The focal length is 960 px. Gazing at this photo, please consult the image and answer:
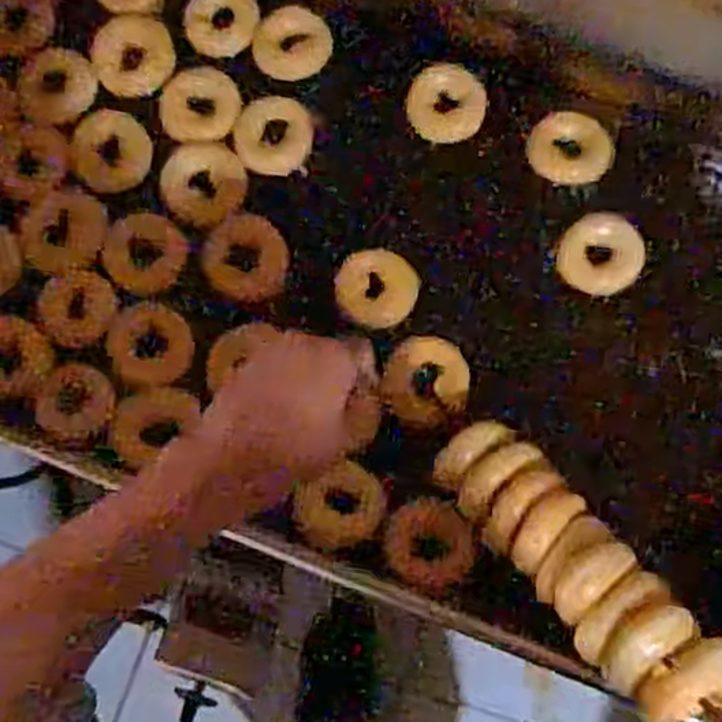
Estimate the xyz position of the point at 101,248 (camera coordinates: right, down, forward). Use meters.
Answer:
(-0.230, -0.100, 0.862)

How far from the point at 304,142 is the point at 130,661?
0.972 meters

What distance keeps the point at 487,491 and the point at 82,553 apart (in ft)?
1.248

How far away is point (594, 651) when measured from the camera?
0.632 m

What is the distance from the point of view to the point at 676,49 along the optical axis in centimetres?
80.2

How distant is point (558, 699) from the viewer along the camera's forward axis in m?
1.466

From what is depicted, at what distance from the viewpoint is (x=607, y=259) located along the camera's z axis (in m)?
0.825

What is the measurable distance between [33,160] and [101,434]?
0.836ft

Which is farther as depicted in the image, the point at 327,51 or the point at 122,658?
the point at 122,658

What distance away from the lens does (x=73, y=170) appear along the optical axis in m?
0.871

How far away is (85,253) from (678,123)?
1.748ft

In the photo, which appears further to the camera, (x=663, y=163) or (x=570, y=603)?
(x=663, y=163)

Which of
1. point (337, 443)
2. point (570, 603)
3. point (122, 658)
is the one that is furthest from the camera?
point (122, 658)

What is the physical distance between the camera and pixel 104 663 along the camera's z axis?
1.489m

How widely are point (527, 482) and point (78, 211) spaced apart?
46.2 centimetres

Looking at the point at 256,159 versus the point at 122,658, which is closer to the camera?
the point at 256,159

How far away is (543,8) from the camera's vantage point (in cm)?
81.7

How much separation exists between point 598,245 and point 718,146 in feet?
0.440

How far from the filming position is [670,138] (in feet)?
2.724

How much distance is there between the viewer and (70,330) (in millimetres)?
853

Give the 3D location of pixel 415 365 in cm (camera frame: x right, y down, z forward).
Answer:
(4.7, 0.4, 81.8)

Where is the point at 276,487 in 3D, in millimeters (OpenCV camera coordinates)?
(-71, 107, 813)

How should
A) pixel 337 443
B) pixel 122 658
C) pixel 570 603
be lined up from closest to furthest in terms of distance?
pixel 570 603 → pixel 337 443 → pixel 122 658
